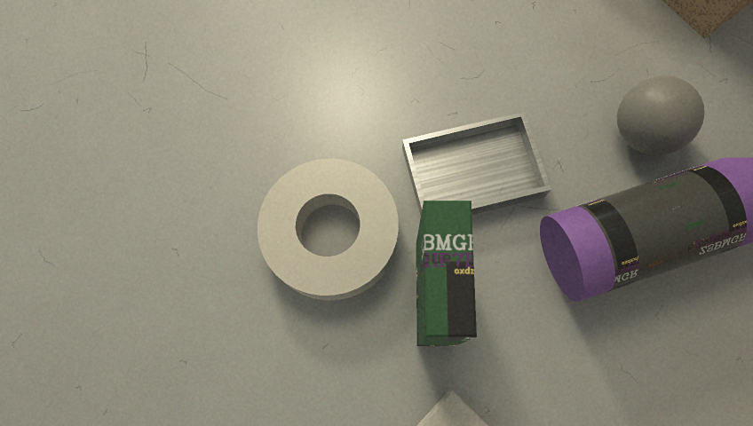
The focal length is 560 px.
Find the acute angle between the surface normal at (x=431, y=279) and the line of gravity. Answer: 1°
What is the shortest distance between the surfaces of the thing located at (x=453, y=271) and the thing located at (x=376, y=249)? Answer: 1.0 cm
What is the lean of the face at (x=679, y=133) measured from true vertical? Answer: 38°
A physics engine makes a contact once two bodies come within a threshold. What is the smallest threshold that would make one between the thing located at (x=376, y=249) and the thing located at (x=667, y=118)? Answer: 12.2 cm
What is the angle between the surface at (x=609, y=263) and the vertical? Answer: 61°
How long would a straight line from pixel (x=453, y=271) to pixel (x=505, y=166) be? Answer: 11.0 cm
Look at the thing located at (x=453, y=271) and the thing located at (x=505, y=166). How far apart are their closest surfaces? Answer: 0.9 cm
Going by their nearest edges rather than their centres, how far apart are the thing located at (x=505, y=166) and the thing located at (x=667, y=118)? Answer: 4.3 cm
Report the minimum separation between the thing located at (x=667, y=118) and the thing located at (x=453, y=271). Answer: 10.3 cm
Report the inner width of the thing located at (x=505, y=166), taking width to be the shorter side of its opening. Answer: 4.0 cm
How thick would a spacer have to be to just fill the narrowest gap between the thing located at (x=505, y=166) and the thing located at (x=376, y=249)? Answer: 1.3 cm
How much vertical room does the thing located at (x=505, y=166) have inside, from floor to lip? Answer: 1.0 cm
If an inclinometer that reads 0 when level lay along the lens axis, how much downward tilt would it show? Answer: 74°
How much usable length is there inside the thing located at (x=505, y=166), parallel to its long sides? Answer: 6.1 cm
